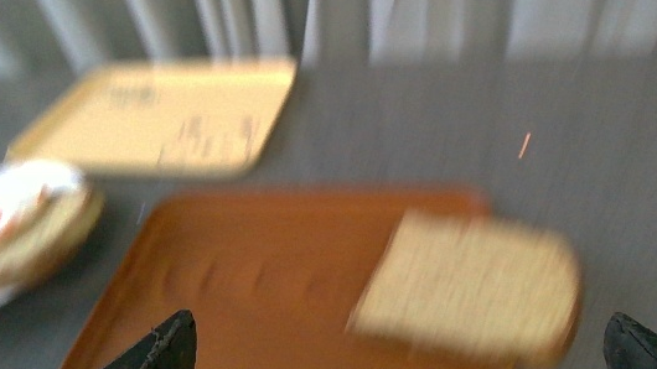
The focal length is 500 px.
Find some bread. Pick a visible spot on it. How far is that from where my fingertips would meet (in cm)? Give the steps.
Where the fingertips would meet: pixel (398, 325), depth ≈ 10.0 cm
Bread: pixel (481, 290), depth ≈ 32.4 cm
Forward = object depth - fingertip depth = 32.4 - 10.0 = 22.4 cm
Right of the fingertips ≈ 7.2 cm
Down from the fingertips ≈ 2.7 cm
Total distance = √(forward² + right² + down²) = √(22.4² + 7.2² + 2.7²) = 23.7 cm
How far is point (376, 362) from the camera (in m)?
0.326
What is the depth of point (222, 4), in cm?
65.3
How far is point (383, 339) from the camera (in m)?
0.337
